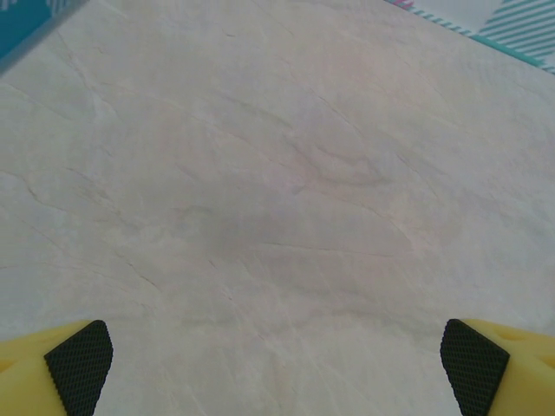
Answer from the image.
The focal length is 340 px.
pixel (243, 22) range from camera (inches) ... 13.6
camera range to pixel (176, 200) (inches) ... 10.0
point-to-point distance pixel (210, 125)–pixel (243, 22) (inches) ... 5.3
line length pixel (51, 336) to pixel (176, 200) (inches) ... 7.1
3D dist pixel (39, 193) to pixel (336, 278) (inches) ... 8.7
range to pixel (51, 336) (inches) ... 3.1
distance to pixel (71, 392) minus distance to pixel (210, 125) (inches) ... -8.2
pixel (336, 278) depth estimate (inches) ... 9.8
